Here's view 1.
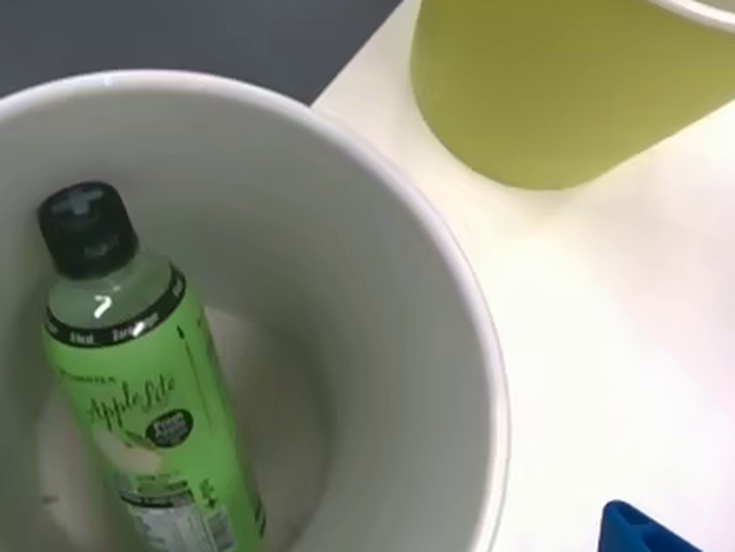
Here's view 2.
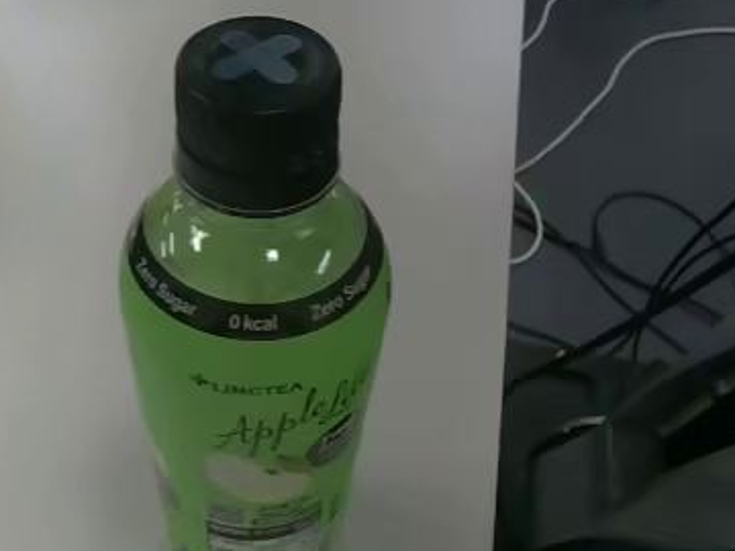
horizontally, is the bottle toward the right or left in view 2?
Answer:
left
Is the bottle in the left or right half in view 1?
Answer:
left
